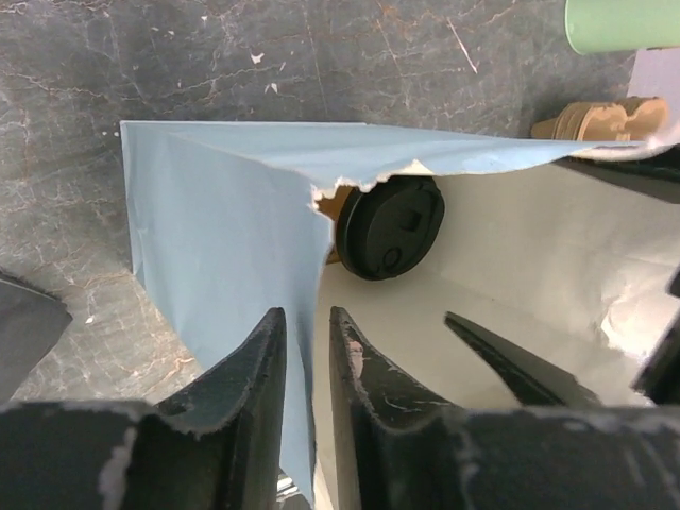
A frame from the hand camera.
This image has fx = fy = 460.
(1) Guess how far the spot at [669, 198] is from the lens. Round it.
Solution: 0.20 m
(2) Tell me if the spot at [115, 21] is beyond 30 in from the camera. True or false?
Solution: false
